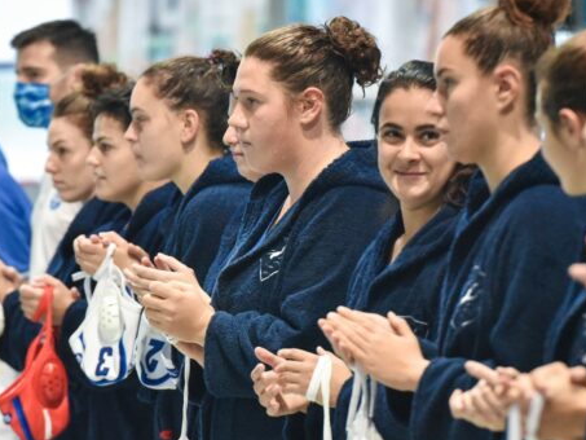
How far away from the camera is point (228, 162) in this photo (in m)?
9.20

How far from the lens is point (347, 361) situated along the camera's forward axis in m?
6.71

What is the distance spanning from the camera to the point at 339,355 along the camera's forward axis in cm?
682

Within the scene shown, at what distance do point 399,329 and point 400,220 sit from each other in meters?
0.73

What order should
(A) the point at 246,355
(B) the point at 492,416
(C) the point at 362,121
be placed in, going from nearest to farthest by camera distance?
(B) the point at 492,416
(A) the point at 246,355
(C) the point at 362,121

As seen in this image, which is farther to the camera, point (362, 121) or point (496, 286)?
point (362, 121)

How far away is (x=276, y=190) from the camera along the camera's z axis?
841 cm

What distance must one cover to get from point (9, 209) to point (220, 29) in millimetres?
5831

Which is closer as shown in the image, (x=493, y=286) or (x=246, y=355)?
(x=493, y=286)

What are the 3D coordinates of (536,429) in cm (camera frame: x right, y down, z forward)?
(36, 31, 530)

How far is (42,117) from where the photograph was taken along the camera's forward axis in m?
12.8

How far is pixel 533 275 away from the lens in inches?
232

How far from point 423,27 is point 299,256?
8.55 meters

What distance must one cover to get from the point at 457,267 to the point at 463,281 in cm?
12

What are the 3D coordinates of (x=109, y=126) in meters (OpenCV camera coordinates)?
(-0.52, -0.27, 10.13)

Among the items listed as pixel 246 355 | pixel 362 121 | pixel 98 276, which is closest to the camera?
pixel 246 355

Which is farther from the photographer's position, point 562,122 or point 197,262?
point 197,262

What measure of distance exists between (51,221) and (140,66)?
6.22 metres

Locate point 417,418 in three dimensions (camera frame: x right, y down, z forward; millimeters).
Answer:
(216, 346, 6222)

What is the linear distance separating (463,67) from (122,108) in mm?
3920

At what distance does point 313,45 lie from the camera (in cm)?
798

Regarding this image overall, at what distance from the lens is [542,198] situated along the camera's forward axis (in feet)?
19.8

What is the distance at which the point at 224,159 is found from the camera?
9.24 meters
